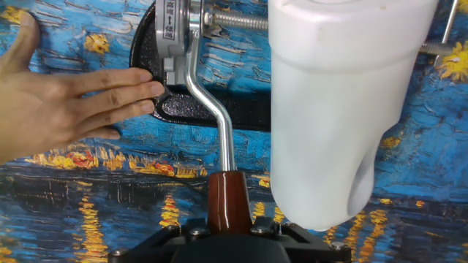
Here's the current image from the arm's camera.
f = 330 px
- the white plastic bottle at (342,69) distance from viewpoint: 24.2cm
